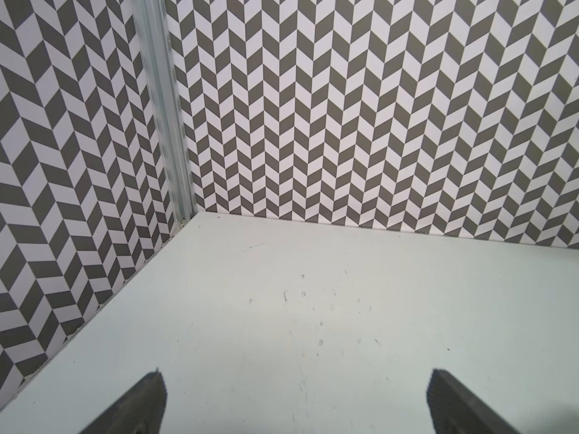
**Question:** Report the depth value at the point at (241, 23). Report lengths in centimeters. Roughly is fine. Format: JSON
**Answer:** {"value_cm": 39}

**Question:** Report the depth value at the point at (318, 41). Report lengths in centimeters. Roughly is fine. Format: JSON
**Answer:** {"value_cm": 39}

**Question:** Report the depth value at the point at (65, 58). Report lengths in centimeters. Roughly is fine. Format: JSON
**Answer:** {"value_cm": 27}

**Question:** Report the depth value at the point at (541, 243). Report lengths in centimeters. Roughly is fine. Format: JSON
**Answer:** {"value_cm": 50}

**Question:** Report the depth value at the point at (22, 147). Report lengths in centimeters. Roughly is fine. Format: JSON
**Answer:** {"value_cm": 24}

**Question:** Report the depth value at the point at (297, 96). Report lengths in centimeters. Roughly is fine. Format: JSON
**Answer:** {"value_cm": 43}

